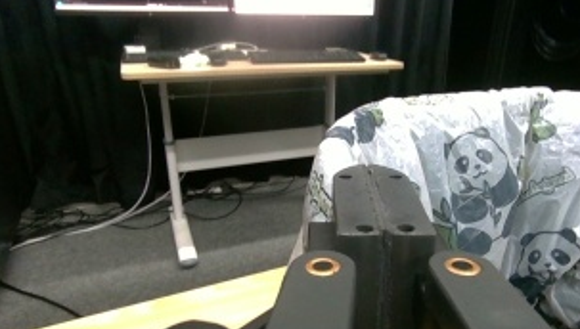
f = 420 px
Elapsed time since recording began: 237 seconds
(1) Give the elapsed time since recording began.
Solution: 237 seconds
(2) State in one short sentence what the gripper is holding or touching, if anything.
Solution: The gripper doesn't appear to be holding anything.
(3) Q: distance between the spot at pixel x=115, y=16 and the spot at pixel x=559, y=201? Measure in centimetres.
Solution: roughly 180.9cm
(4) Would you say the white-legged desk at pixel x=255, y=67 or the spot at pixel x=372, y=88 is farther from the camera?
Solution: Farther: the spot at pixel x=372, y=88
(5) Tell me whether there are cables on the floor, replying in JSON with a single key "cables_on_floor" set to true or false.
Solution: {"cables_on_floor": true}
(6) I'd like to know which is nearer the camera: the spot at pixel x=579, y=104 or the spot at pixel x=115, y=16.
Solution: The spot at pixel x=579, y=104 is nearer the lens.
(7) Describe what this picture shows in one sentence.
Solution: A dark gripper is in the foreground beside a white covering printed with pandas, with a desk, keyboard and lit screens against dark curtains behind.
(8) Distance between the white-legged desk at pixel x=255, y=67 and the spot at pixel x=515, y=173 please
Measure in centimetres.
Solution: The distance is about 126.5cm.
